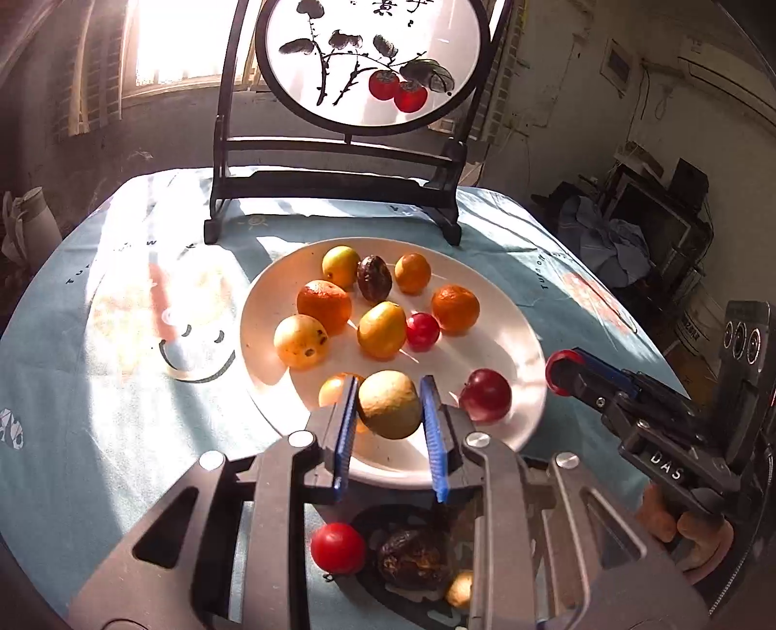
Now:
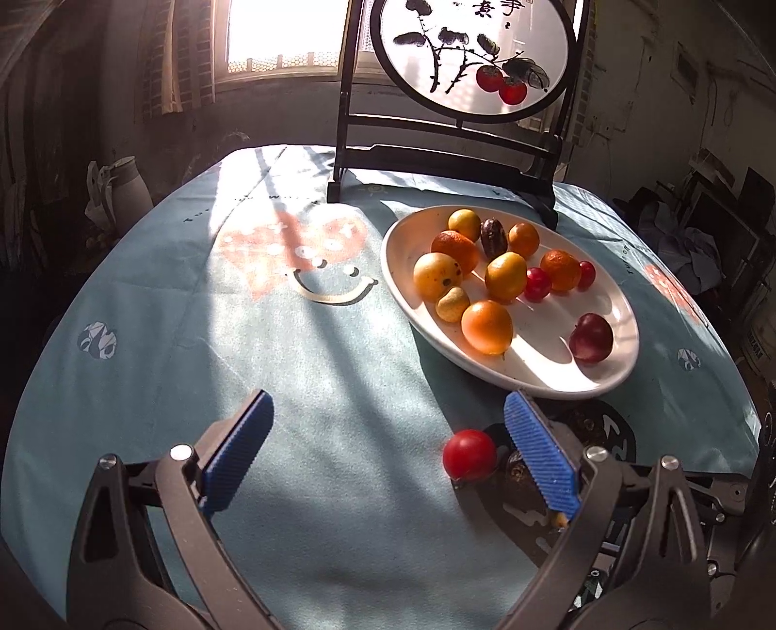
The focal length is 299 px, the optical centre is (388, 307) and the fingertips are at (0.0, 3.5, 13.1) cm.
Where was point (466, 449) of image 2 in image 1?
[332, 544]
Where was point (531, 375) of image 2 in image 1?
[411, 452]
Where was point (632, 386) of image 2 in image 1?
[547, 429]
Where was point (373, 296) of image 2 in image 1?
[236, 367]
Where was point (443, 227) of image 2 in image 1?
[316, 270]
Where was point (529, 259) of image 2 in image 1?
[420, 295]
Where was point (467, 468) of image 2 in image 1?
[335, 563]
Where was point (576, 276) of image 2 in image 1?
[473, 315]
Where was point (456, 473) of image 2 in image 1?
[325, 568]
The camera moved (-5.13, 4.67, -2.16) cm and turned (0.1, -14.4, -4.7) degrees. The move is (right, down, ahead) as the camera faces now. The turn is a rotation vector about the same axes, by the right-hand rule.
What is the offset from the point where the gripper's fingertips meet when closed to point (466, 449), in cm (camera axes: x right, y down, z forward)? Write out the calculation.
Match in image 1: (332, 544)
Lens distortion: too large to triangulate
Depth ≈ 13.8 cm
Right of the camera ≈ 4.0 cm
Down from the camera ≈ 7.3 cm
Offset = (right, down, depth) - fingertips = (4.0, 7.3, 13.8) - (0.0, 3.5, 13.1) = (4.0, 3.8, 0.7) cm
Would the fingertips close on that exact spot? no
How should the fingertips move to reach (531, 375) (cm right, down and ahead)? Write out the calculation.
Match in image 1: (411, 452)
Lens distortion: large, but it mostly cancels out here
Corrected for the turn = (411, 452) rotated by (-0.1, 14.4, 4.7) degrees = (477, 464)
Disparity in y = 464 - 375 = 89 px
Pixels from centre = 464 - 307 = 157 px
Depth = (focal length · move down - pixels from centre · move ahead) / disparity = (299 · 4.67 - 157 · (-2.16)) / 89 = (1396.33 - (-339.12)) / 89 = 1735.45 / 89 = 19.5 cm
Right of the camera ≈ 10.3 cm
Down from the camera ≈ 5.0 cm
Offset = (right, down, depth) - fingertips = (10.3, 5.0, 19.5) - (0.0, 3.5, 13.1) = (10.3, 1.5, 6.4) cm
Would the fingertips close on that exact spot? no
